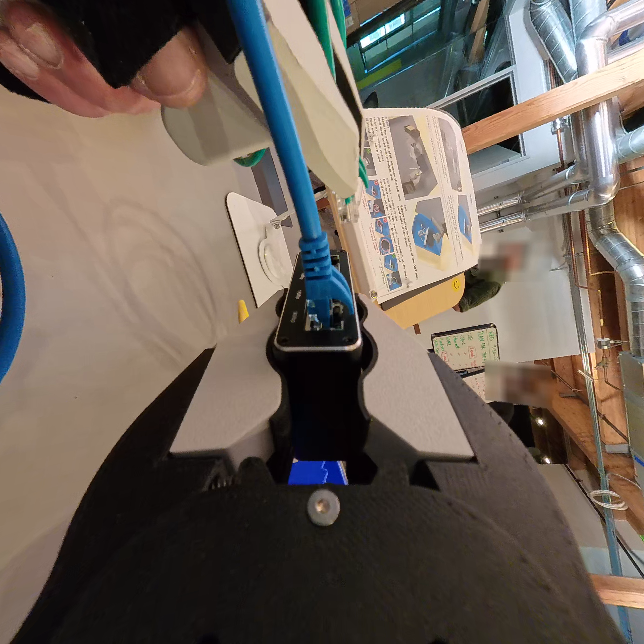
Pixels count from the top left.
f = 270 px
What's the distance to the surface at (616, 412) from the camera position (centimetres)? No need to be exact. 406
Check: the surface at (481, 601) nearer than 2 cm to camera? No
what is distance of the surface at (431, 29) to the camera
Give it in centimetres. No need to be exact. 400
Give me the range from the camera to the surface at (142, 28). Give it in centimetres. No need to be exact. 7
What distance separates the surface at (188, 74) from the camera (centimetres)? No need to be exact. 8
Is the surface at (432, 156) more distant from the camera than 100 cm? No
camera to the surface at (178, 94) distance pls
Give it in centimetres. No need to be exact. 8
